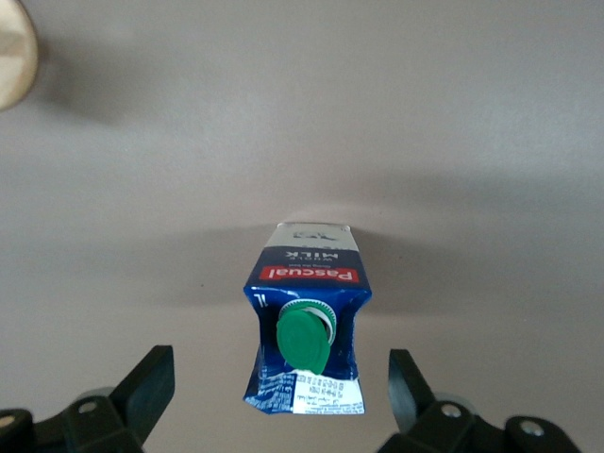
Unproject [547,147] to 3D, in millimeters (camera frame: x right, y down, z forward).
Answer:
(240, -82, 357)

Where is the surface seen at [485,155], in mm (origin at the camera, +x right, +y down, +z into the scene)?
(179, -75, 361)

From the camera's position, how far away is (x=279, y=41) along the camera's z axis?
347 millimetres

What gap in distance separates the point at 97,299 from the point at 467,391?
427 millimetres

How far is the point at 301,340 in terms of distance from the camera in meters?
0.178

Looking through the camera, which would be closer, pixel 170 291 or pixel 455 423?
pixel 455 423

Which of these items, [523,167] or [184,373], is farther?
[184,373]

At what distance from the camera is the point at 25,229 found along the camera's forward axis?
0.390 meters

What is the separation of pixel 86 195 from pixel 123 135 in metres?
0.076

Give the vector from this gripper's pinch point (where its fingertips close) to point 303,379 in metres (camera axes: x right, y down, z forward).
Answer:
(0.010, 0.016, 0.027)

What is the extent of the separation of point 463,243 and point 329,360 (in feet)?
0.807

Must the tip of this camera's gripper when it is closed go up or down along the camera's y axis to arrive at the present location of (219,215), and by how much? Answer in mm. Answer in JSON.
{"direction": "up", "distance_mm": 78}

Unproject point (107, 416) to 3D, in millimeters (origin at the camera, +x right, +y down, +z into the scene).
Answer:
(-54, 51, 100)

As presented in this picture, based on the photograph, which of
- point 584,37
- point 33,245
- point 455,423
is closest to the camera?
point 455,423

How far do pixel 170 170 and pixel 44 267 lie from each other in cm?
18.1

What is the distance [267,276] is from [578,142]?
345mm

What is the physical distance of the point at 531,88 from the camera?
347mm

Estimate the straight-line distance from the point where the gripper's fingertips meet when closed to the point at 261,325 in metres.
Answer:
0.036

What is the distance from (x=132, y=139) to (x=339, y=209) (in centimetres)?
22.1

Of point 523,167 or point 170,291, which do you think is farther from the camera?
point 170,291

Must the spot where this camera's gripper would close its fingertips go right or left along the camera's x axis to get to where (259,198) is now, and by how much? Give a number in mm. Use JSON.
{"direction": "left", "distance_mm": 37}

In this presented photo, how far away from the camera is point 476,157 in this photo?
0.361 m

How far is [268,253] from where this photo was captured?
24.9cm

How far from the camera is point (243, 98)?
0.357 m

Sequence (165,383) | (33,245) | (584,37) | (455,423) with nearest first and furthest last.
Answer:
1. (455,423)
2. (165,383)
3. (584,37)
4. (33,245)

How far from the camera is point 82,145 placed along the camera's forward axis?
0.371 meters

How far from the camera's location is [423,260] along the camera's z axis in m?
0.383
